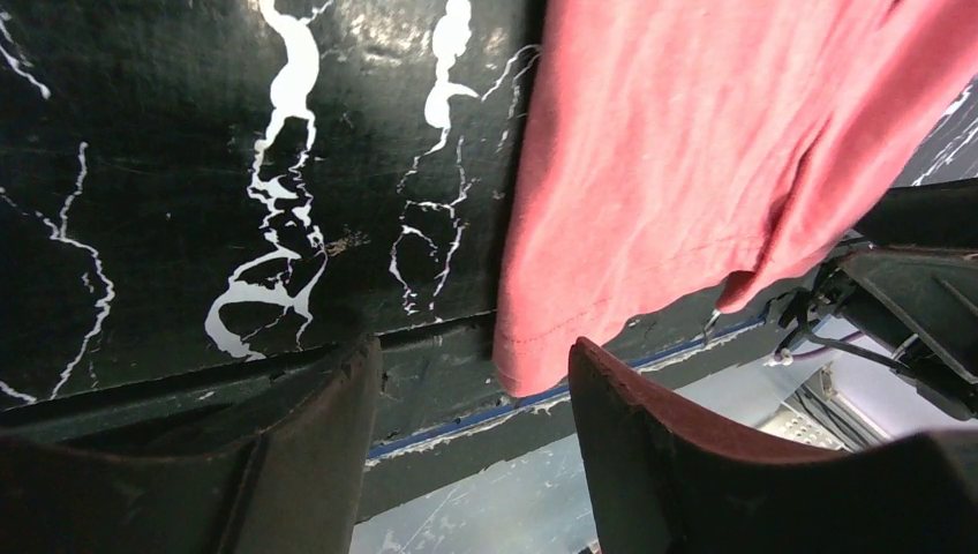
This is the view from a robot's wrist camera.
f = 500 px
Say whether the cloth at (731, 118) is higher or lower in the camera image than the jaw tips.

higher

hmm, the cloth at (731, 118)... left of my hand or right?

right

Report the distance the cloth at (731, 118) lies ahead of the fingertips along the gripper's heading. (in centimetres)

approximately 7.2 centimetres

